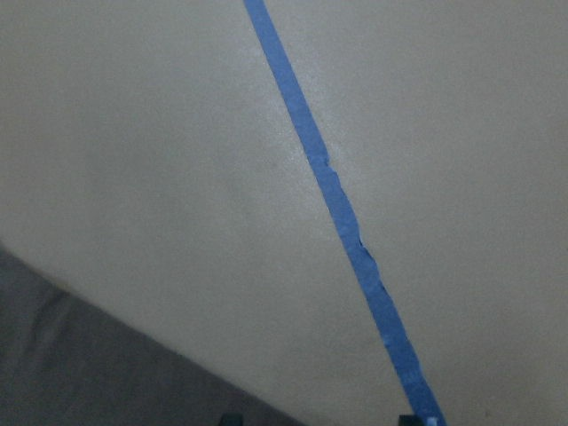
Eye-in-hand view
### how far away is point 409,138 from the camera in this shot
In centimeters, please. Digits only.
19.5

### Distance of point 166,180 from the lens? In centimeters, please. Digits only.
20.0

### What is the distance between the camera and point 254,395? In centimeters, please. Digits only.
16.7

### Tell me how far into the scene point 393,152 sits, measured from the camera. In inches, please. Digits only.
7.6

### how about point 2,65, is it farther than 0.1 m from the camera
Yes

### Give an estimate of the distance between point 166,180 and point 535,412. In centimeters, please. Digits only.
18.4

